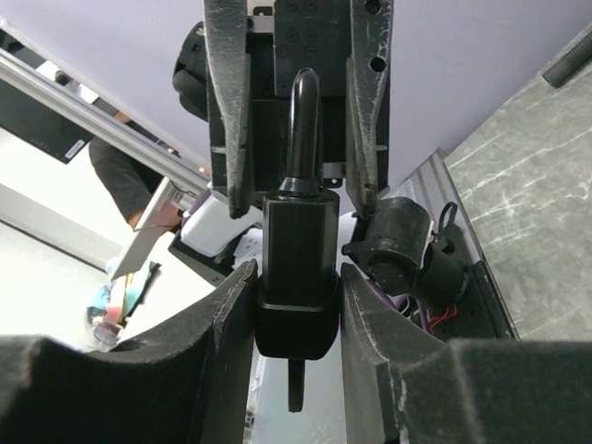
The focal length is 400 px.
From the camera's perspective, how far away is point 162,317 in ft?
9.377

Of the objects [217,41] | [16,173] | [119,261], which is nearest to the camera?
[217,41]

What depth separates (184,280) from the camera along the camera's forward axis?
306.0 cm

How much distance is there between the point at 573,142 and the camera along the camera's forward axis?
0.429 m

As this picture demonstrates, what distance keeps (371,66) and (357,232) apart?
247 millimetres

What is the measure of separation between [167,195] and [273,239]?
84.1cm

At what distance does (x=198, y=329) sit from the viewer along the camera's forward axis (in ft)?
0.275

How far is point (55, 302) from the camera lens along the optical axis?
112.45 inches

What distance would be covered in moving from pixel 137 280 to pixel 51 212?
0.834m

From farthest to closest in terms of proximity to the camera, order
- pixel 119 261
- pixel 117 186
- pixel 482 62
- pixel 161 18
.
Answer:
pixel 117 186 > pixel 119 261 > pixel 161 18 > pixel 482 62

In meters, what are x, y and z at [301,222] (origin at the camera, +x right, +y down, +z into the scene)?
(0.002, 0.000, 0.115)

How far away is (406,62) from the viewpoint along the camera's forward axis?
599 mm

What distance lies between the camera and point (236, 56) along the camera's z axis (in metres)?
0.185

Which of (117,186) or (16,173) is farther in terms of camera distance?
(16,173)

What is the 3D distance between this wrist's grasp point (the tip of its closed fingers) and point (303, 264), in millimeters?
33

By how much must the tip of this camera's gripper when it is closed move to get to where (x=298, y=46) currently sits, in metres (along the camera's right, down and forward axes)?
(0.000, -0.101, 0.041)

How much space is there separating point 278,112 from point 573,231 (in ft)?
1.114

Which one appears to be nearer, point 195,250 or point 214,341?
point 214,341

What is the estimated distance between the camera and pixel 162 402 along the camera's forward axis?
0.191ft

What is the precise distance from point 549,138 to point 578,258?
181 mm

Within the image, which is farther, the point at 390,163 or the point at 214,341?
the point at 390,163

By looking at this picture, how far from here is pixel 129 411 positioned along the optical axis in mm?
54

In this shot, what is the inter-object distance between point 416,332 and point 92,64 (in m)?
0.784

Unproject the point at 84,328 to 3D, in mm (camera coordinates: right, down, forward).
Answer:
(-1457, 738, 2833)

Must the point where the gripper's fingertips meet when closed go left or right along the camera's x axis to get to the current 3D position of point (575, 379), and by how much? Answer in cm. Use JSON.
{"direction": "right", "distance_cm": 2.1}

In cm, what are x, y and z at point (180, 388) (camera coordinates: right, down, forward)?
(-1.8, 2.7, 6.5)

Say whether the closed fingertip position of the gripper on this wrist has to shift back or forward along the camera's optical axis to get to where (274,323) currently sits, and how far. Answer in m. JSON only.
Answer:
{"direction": "back", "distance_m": 0.029}
